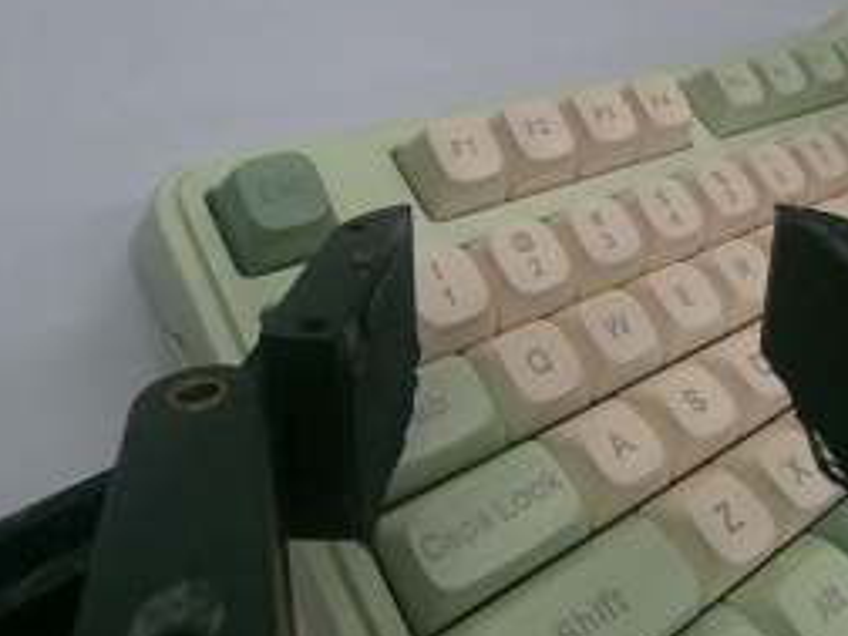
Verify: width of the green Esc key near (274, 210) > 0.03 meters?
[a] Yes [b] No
b

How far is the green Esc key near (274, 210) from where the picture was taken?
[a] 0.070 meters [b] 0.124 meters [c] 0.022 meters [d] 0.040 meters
b

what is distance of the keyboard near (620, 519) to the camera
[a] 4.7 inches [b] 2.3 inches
a

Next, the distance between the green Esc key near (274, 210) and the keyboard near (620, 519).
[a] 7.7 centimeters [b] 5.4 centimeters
a

